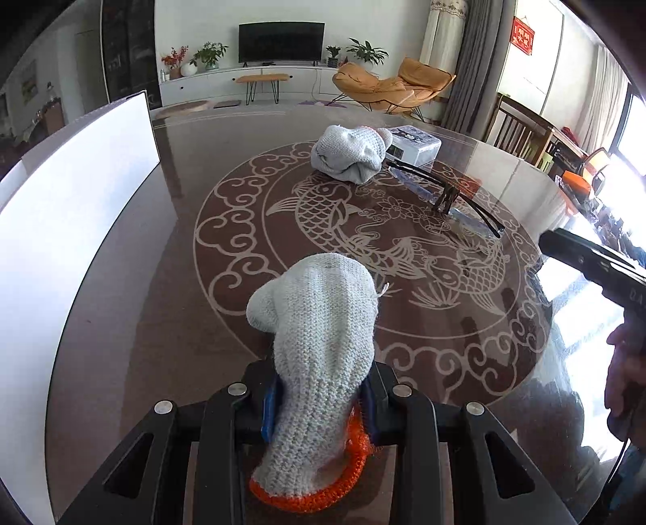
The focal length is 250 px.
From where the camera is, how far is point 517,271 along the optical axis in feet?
0.589

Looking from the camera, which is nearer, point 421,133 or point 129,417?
point 129,417

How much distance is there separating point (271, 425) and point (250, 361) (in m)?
0.055

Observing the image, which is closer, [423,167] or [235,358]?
[235,358]

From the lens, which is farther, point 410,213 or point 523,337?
point 410,213

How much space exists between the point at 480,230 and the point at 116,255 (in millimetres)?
332

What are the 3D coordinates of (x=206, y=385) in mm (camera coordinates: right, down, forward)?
(-56, 53, 110)

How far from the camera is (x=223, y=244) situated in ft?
0.544

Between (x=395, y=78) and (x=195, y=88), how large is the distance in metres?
2.058

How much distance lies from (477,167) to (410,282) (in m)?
0.316

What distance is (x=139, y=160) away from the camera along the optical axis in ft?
0.642

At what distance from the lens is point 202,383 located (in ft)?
0.361

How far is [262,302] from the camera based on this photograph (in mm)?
106

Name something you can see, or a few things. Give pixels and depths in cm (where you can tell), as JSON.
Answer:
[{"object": "grey knit glove", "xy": [319, 343], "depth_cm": 8.8}, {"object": "counter", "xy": [182, 303], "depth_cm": 13.6}, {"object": "clear box", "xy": [415, 144]}, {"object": "white container", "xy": [72, 194]}]

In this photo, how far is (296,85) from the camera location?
78.43 inches

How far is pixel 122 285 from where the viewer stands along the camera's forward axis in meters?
0.138

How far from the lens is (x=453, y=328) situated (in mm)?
140

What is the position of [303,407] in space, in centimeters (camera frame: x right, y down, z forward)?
(-0.4, 4.3, 7.6)
